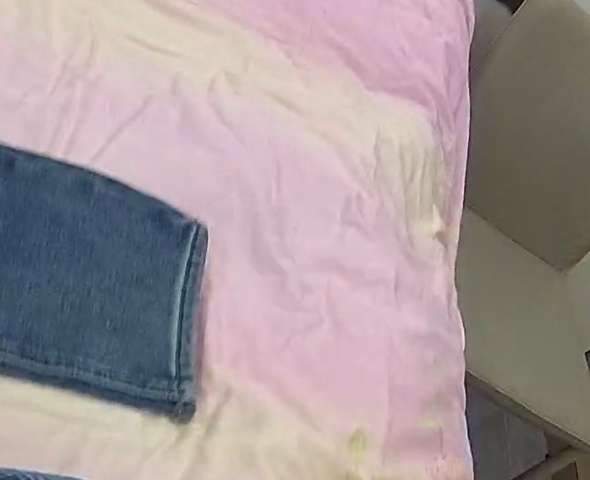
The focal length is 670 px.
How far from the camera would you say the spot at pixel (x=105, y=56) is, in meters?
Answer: Roughly 0.621 meters
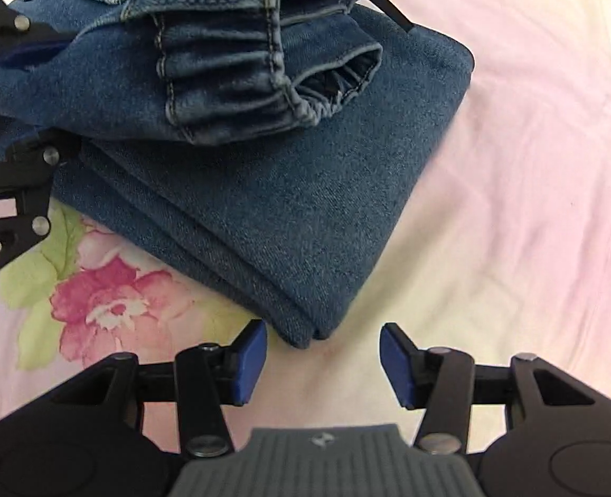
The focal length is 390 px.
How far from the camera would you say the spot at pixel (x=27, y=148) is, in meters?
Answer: Roughly 0.122 meters
